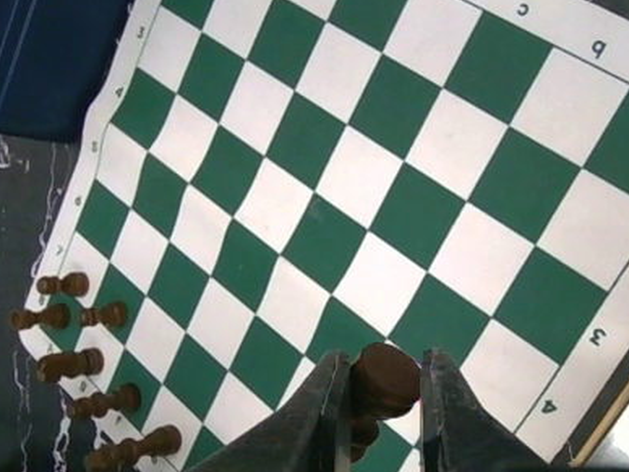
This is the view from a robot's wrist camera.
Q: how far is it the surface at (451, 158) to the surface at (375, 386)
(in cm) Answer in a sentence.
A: The distance from the surface at (451, 158) to the surface at (375, 386) is 18.6 cm.
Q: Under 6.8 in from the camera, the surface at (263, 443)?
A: Yes.
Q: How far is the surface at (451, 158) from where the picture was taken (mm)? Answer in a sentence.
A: The surface at (451, 158) appears at a camera distance of 309 mm.
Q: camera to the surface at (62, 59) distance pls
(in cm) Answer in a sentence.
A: The z-distance from the camera to the surface at (62, 59) is 42.9 cm.
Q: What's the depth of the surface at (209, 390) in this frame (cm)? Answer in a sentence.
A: The distance from the camera to the surface at (209, 390) is 39.5 cm.
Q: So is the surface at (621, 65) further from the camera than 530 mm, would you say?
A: No.
